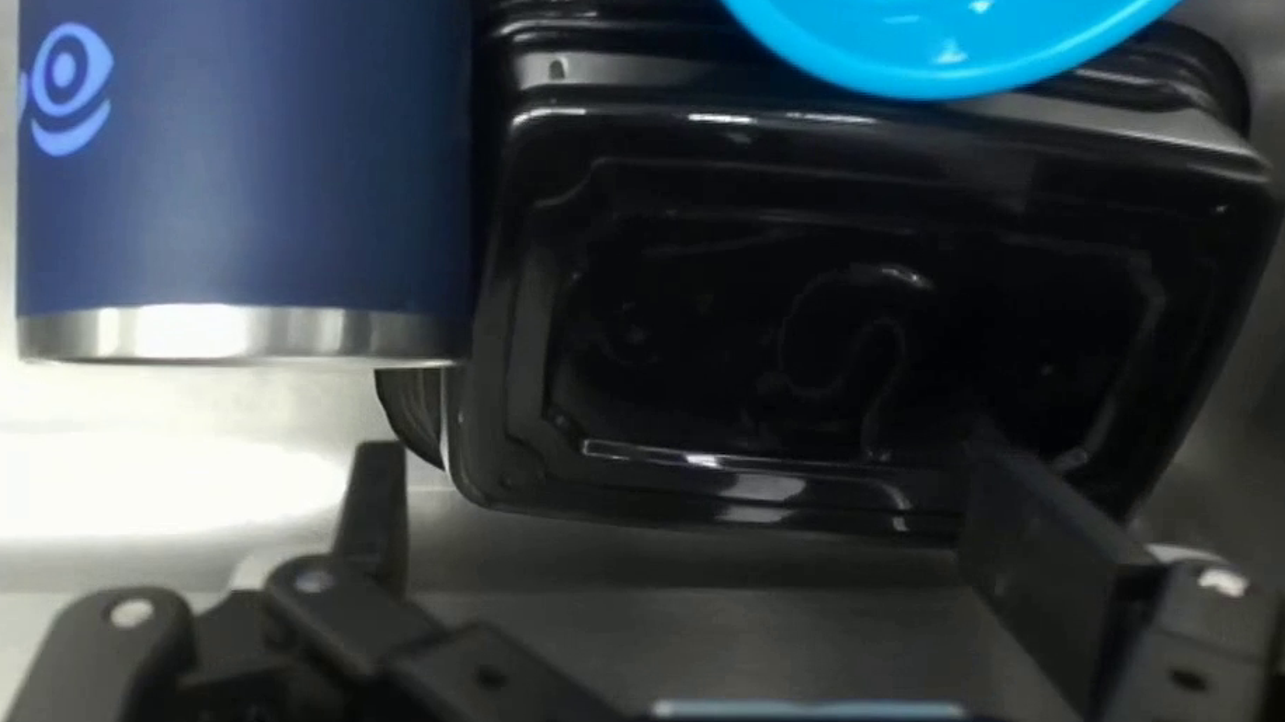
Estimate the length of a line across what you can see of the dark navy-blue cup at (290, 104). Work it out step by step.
Real size ≈ 8.0 cm
Edge pixels: (18, 104), (467, 104)
Apparent size = 467 - 18 = 449 px
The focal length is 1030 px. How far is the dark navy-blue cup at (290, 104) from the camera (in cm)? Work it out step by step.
Depth = focal length × real size / apparent size = 1030 × 8.0 / 449 = 18.4 cm
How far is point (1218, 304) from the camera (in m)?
0.233
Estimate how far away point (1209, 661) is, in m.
0.094
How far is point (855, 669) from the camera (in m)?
0.293
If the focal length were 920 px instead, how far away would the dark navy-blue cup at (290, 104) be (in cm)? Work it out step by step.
Depth = focal length × real size / apparent size = 920 × 8.0 / 449 = 16.4 cm
